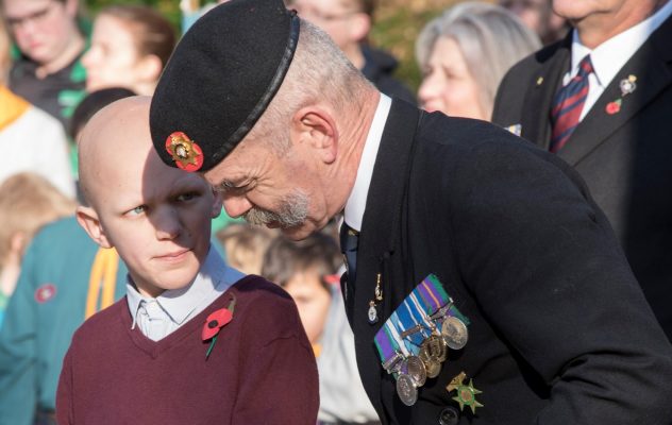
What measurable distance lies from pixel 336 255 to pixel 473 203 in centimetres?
562

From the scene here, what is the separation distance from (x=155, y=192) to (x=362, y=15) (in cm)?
725

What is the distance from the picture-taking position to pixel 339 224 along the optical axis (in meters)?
5.62

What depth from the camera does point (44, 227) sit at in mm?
9477

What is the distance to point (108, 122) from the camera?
573 centimetres

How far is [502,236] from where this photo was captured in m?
4.42

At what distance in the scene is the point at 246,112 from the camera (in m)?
4.83

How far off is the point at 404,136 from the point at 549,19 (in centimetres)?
1045

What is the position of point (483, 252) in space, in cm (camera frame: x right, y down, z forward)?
(29, 8, 448)

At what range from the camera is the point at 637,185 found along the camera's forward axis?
7008 mm

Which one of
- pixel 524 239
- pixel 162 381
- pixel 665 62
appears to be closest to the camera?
pixel 524 239

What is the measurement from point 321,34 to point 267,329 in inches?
33.2

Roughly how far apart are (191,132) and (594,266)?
1.06 m

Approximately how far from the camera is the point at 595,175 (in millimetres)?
7309

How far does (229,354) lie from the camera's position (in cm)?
557

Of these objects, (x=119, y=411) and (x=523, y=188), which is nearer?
(x=523, y=188)

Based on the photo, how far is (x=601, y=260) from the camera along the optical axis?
434 centimetres

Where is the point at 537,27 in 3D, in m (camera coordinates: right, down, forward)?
(1.35, -1.24, 15.42)

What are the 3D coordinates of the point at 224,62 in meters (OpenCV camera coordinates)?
(-0.23, -0.32, 4.83)

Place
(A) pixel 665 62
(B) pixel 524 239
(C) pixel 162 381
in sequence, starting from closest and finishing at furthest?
(B) pixel 524 239 < (C) pixel 162 381 < (A) pixel 665 62

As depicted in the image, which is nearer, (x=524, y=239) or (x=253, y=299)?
(x=524, y=239)

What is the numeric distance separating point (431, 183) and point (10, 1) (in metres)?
9.79

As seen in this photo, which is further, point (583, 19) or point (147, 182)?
point (583, 19)
